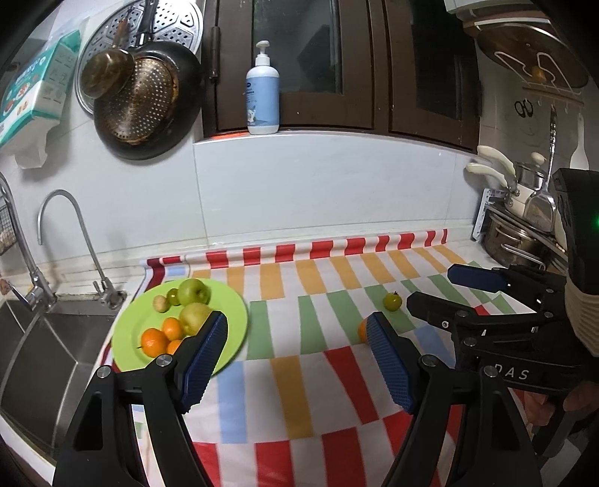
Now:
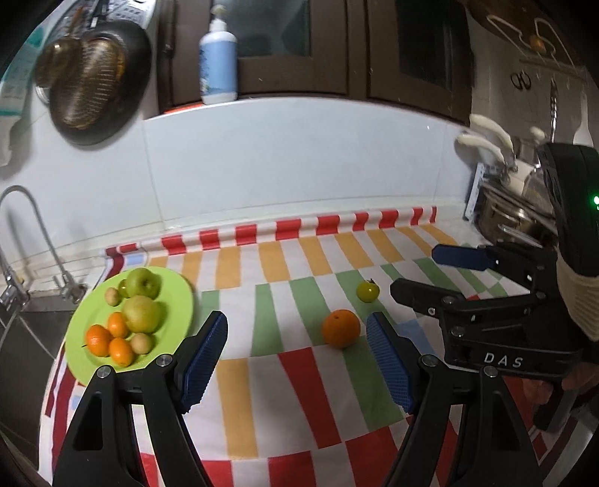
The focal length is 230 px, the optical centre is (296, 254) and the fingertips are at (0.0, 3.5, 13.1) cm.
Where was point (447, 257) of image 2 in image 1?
[462, 278]
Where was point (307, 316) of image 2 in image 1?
[344, 322]
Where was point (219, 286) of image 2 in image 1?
[265, 297]
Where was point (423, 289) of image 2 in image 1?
[438, 302]
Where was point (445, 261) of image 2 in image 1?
[460, 281]
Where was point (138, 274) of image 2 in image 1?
[192, 284]
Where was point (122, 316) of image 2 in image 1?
[179, 321]
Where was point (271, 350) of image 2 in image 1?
[317, 349]
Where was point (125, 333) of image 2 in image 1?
[181, 336]
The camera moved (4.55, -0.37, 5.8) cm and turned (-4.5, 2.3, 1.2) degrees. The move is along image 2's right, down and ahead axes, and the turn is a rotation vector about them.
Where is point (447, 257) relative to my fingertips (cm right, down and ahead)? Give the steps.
Match in image 1: (462, 278)
Lens distortion: too large to triangulate
Depth by eye ≈ 16.5 cm
Right of the camera ≈ 12.8 cm
Down from the camera ≈ 0.3 cm
Offset = (right, down, depth) - fingertips = (12.8, 0.3, 16.5) - (0.0, 3.5, 13.1) = (12.8, -3.2, 3.4) cm
Between the fingers? no
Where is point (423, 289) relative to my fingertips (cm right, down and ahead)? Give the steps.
Match in image 1: (438, 302)
Lens distortion: too large to triangulate
Depth by eye ≈ 12.3 cm
Right of the camera ≈ 7.7 cm
Down from the camera ≈ 2.1 cm
Offset = (right, down, depth) - fingertips = (7.7, 2.1, 12.3) - (0.0, 3.5, 13.1) = (7.7, -1.4, -0.8) cm
Between the fingers? no
